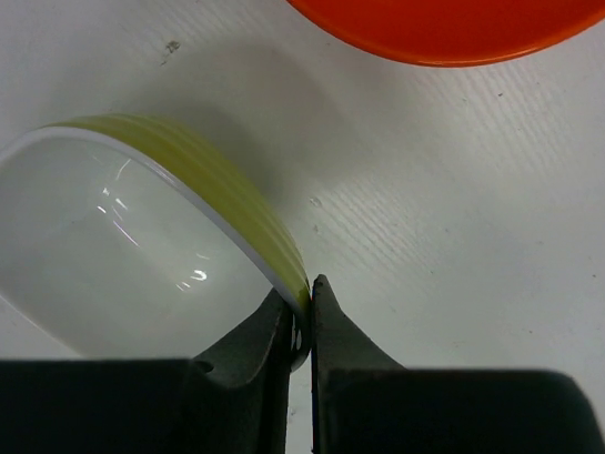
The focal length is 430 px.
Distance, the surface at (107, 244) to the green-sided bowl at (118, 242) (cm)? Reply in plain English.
About 0.4 cm, straight-line.
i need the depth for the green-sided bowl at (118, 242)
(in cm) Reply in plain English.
Its depth is about 16.8 cm.
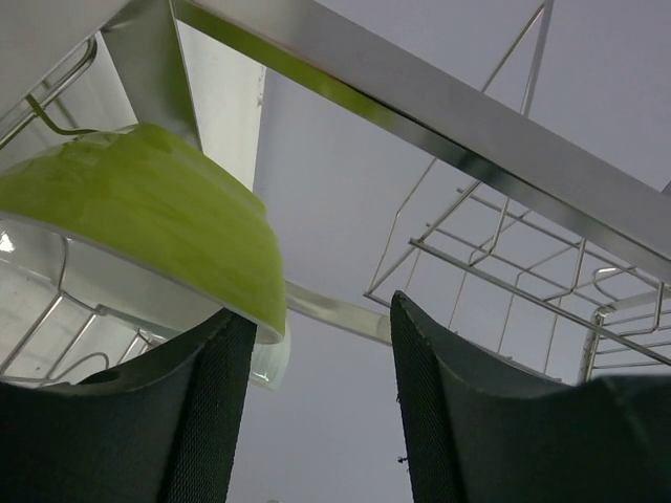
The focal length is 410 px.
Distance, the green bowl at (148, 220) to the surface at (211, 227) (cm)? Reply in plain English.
About 1.9 cm, straight-line.
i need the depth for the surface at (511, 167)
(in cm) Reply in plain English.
Its depth is about 10.1 cm.
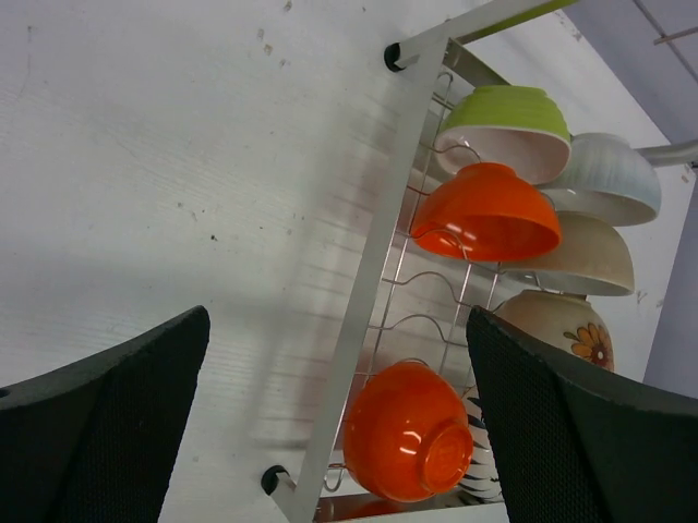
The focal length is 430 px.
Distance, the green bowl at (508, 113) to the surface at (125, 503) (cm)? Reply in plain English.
About 30.5 cm, straight-line.
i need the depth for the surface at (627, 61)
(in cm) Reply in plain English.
Its depth is about 56.8 cm.
